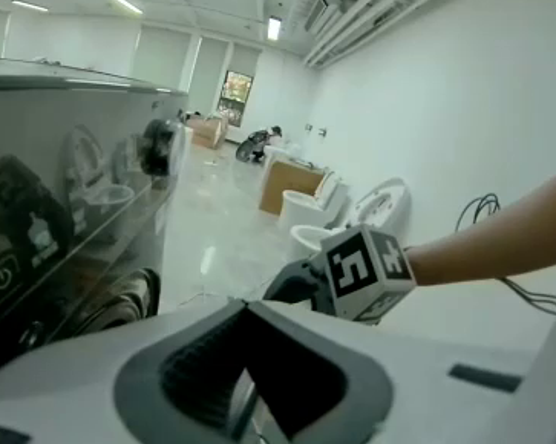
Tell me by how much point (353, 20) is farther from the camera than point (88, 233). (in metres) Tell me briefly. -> Roughly 2.081 meters.
